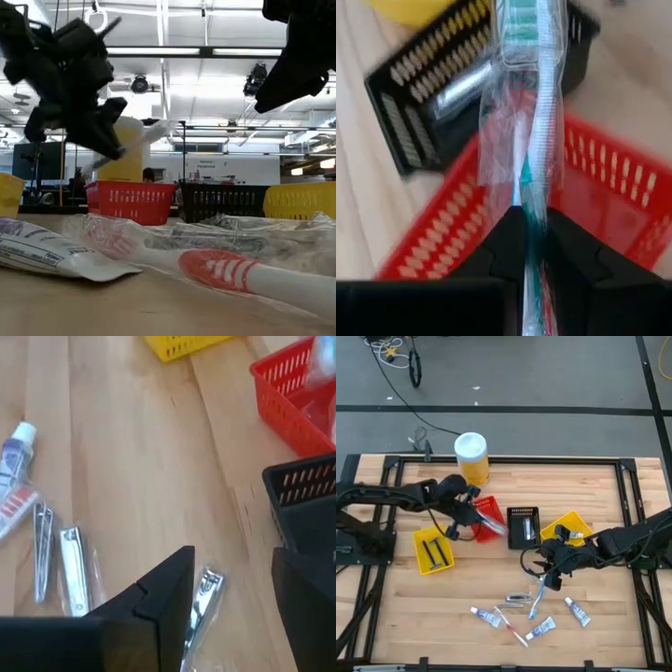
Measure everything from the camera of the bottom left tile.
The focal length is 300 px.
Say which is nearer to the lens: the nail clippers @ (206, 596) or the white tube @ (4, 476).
the nail clippers
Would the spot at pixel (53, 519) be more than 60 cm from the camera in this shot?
no
